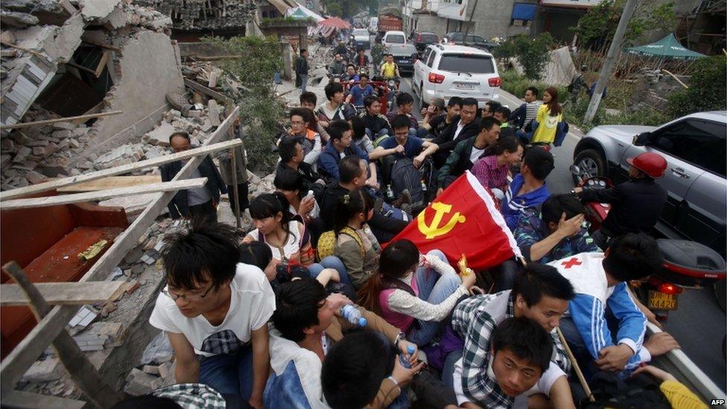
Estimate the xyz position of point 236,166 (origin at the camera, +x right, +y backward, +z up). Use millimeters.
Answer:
(-1619, -4336, 484)

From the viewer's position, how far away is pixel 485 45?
68.8 feet

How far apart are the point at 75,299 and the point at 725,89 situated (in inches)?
469

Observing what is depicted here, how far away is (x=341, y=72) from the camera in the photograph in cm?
1395

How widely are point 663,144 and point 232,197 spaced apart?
230 inches

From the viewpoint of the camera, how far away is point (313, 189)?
3.68 meters

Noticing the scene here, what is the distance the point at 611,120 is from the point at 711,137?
6292 mm

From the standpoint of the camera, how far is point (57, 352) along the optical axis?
1.63 m

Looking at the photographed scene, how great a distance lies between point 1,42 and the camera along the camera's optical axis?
4.71 meters

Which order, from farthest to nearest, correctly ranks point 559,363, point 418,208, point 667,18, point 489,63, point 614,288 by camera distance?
point 667,18 > point 489,63 > point 418,208 > point 614,288 > point 559,363

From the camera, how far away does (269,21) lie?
23.8m

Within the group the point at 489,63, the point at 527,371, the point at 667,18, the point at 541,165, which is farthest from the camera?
the point at 667,18

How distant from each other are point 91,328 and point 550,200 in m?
4.35

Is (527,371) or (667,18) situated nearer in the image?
(527,371)

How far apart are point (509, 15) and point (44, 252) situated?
110 feet

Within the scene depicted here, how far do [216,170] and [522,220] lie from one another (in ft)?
11.5

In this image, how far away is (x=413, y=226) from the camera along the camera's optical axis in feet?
11.0

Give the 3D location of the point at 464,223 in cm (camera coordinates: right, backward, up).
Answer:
(93, -314, -18)

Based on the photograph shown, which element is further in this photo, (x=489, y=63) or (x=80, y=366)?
(x=489, y=63)

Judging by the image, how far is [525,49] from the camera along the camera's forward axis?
15.3m

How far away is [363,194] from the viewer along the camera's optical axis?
2770 mm

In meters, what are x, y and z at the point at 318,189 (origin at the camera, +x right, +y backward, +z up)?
(-0.49, -3.68, 0.16)
